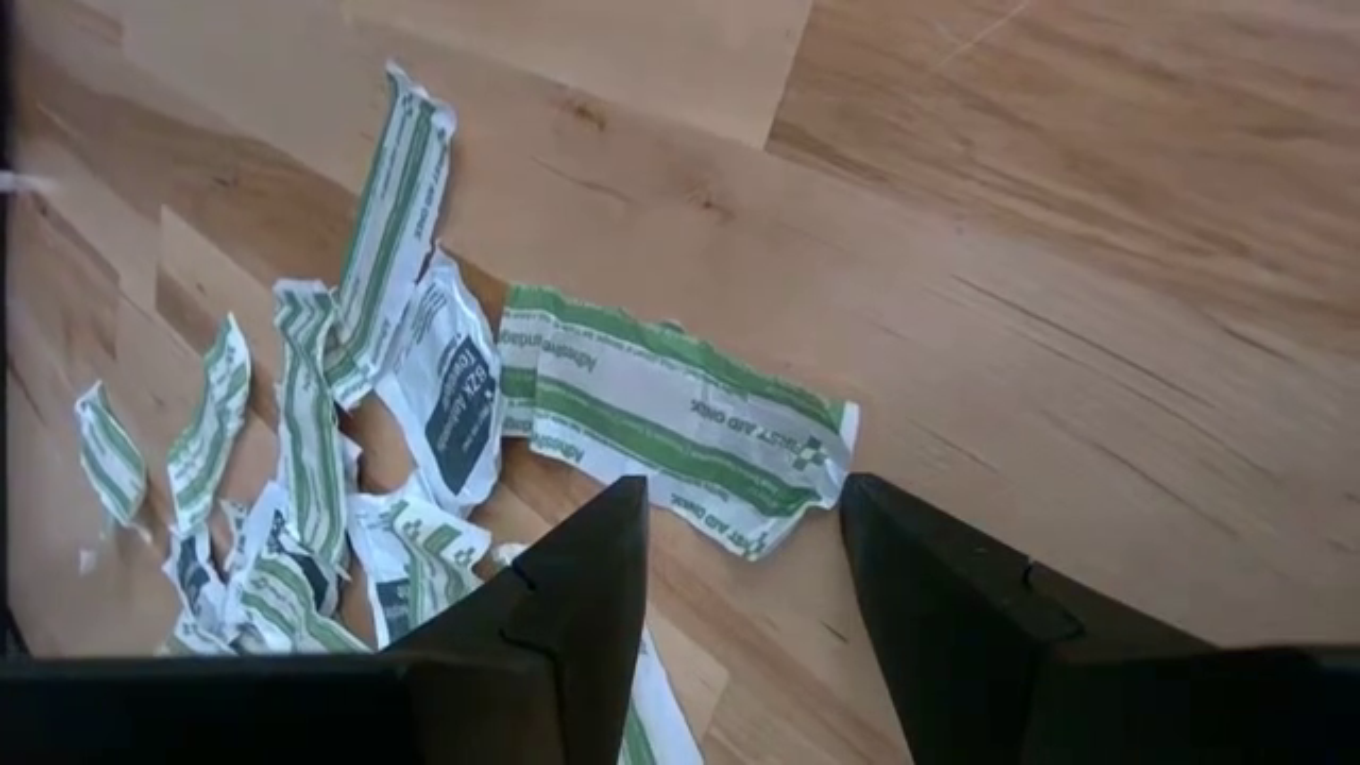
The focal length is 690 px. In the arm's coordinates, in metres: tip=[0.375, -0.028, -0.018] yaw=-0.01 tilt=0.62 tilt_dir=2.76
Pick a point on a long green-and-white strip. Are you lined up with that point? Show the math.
Long green-and-white strip: pixel (681, 426)
Going straight down, the gripper lands at: (763, 497)
Gap right in the picture ≈ -0.015 m
Gap up in the picture ≈ 0.010 m
Picture right, in the arm's axes = (cos(yaw), sin(yaw)) = (cos(-0.01), sin(-0.01)) = (1.000, -0.010)
Picture up, in the arm's axes = (-sin(yaw), cos(yaw)) = (0.010, 1.000)
Move = gap right × picture right + gap up × picture up = -0.015 × (1.000, -0.010) + 0.010 × (0.010, 1.000) = (-0.015, 0.010) m
Goal = tip + move = (0.375, -0.028) + (-0.015, 0.010) = (0.360, -0.018) m
Length of the move = √((-0.015)² + 0.010²) = 0.018 m
Lined up (within 0.02 m)? 0.018 < 0.02, so yes
